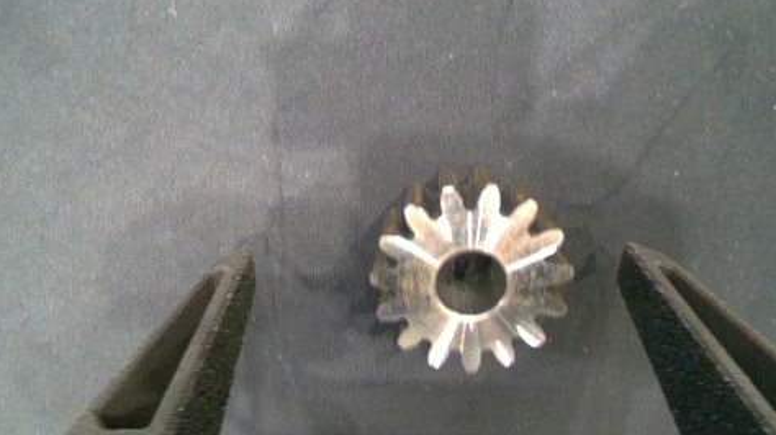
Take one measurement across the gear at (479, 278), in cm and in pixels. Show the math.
Actual size ≈ 4.1 cm
Edges: (372, 278), (572, 278)
Apparent size = 572 - 372 = 200 px
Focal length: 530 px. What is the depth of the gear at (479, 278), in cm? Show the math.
Depth = focal length * actual size / apparent size = 530 * 4.1 / 200 = 10.9 cm
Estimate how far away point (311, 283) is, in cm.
13.9
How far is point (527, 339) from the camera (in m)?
0.11
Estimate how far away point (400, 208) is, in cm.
12.7
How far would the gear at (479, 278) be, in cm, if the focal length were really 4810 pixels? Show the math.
Depth = focal length * actual size / apparent size = 4810 * 4.1 / 200 = 98.6 cm
